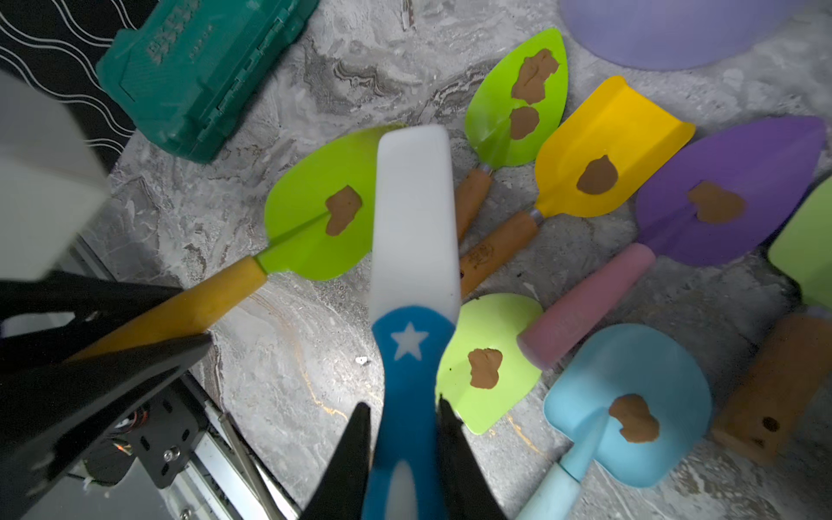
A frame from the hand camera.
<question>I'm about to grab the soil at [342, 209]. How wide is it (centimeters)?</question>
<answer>2.4 cm.</answer>
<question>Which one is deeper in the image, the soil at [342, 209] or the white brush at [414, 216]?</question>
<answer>The soil.</answer>
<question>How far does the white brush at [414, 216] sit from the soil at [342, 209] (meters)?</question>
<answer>0.069 m.</answer>
